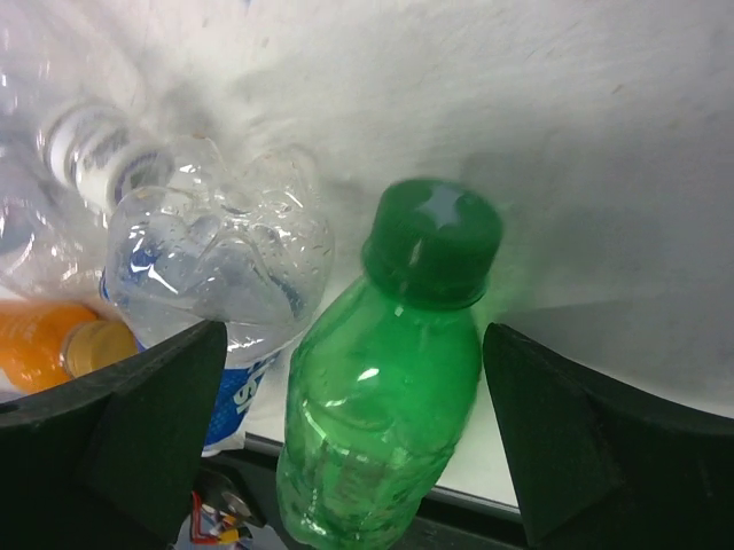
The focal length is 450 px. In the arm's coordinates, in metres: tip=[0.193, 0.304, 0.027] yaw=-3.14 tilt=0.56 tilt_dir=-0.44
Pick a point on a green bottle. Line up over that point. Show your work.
Green bottle: at (383, 378)
Going straight down, the gripper lands at: (355, 330)
Offset right in the image ≈ 0.021 m
Offset up in the image ≈ 0.010 m, ignoring height (the point only appears below the landing spot because of the viewpoint)
Image right, in the arm's axes = (cos(yaw), sin(yaw)) = (cos(-3.14), sin(-3.14)) = (-1.000, -0.002)
Image up, in the arm's axes = (-sin(yaw), cos(yaw)) = (0.002, -1.000)
Move = offset right * image right + offset up * image up = 0.021 * (-1.000, -0.002) + 0.010 * (0.002, -1.000) = (-0.021, -0.010) m
Goal = tip + move = (0.193, 0.304) + (-0.021, -0.010) = (0.172, 0.294) m
Distance to move = sqrt((-0.021)^2 + (-0.010)^2) = 0.023 m
Lined up to begin with (within 0.02 m)? 0.023 >= 0.02, so no
